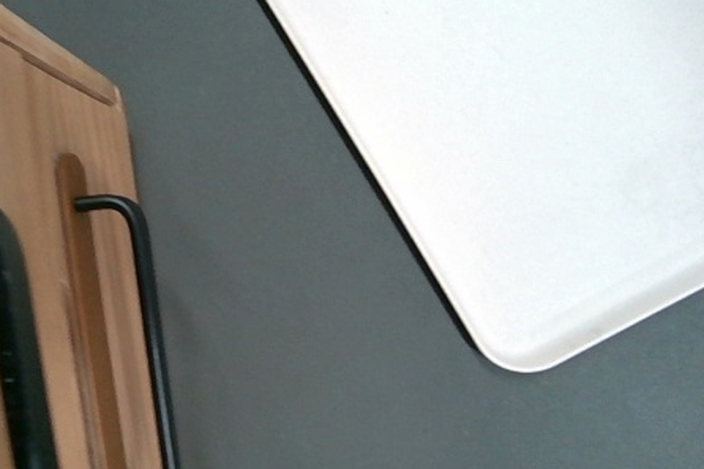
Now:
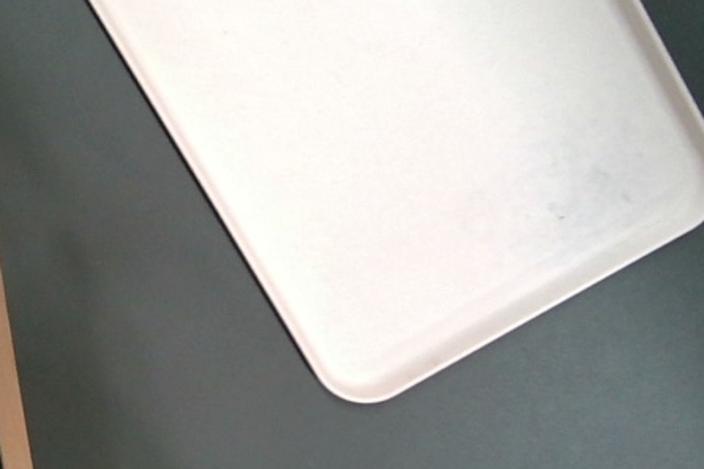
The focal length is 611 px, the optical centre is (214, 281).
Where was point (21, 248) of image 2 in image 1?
[185, 225]
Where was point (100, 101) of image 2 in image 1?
[263, 83]
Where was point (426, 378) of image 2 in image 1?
[586, 348]
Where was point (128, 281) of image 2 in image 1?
[288, 256]
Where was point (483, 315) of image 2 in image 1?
[647, 285]
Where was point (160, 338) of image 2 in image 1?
[318, 311]
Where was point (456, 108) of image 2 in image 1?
[622, 78]
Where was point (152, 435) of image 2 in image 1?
[308, 404]
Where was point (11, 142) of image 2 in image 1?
[177, 124]
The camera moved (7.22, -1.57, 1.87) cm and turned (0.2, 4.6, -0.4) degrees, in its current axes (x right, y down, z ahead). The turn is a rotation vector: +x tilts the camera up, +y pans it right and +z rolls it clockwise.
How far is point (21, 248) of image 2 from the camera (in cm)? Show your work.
In image 1: (185, 225)
Lens distortion: small
Corrected for the turn = (185, 225) rotated by (-0.2, -4.6, 0.4) degrees = (136, 226)
Parallax in x = 136 - 21 = 115 px
Pixels from centre = 136 - 214 = -78 px
Depth = (focal length × move right - pixels from centre × move ahead) / parallax = (611 × 7.22 - (-78) × 1.87) / 115 = (4411.42 - (-145.86)) / 115 = 4557.28 / 115 = 39.6 cm
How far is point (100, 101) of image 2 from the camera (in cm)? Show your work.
In image 1: (263, 83)
Lens distortion: small
Corrected for the turn = (263, 83) rotated by (-0.2, -4.6, 0.4) degrees = (215, 86)
Parallax in x = 215 - 100 = 115 px
Pixels from centre = 215 - 214 = 1 px
Depth = (focal length × move right - pixels from centre × move ahead) / parallax = (611 × 7.22 - 1 × 1.87) / 115 = (4411.42 - 1.87) / 115 = 4409.55 / 115 = 38.3 cm
